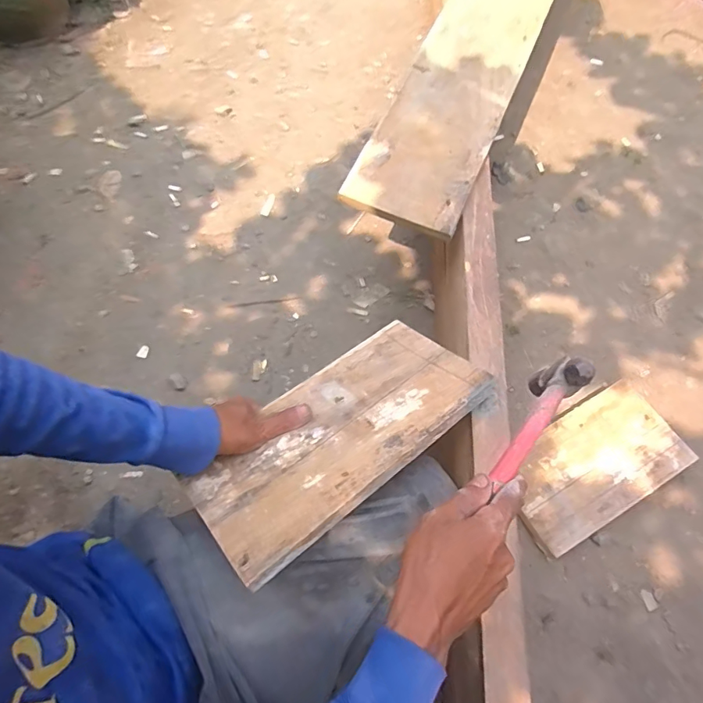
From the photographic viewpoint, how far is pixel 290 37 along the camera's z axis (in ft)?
3.909

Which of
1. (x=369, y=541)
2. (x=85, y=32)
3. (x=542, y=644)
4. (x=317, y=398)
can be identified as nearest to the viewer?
(x=369, y=541)

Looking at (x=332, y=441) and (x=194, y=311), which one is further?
(x=194, y=311)

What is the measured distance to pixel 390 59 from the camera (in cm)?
120.2

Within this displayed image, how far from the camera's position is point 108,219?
3.327 ft

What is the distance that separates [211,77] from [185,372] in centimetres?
75.3

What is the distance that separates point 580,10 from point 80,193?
1.297m

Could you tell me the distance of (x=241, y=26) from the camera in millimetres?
1206

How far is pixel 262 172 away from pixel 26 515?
2.631 ft

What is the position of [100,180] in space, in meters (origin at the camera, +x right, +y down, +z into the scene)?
(-0.555, -0.377, 1.047)

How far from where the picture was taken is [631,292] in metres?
0.916

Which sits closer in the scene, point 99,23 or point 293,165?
point 293,165

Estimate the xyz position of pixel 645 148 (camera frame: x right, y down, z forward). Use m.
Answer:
(0.639, -0.442, 1.029)

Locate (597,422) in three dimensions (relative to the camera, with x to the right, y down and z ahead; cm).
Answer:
(41.7, 12.0, 80.4)

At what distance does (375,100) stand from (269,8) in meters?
0.413

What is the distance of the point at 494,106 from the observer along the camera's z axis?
0.726 m

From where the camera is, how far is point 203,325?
0.922 meters

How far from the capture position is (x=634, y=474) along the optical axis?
0.765 m

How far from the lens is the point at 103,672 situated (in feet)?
1.086

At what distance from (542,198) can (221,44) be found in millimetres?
871

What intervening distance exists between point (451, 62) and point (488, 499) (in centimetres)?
68.4

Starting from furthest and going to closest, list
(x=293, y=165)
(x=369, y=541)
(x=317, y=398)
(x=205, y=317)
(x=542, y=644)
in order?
(x=293, y=165)
(x=205, y=317)
(x=542, y=644)
(x=317, y=398)
(x=369, y=541)

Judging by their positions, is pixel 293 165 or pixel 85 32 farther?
pixel 85 32
